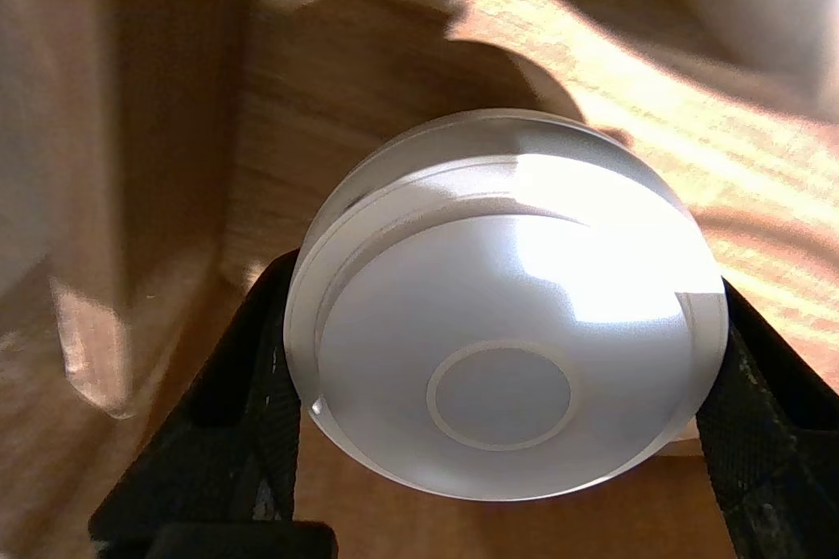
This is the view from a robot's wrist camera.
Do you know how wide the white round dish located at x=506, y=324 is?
6.9 centimeters
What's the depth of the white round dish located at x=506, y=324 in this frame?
7.8 centimeters
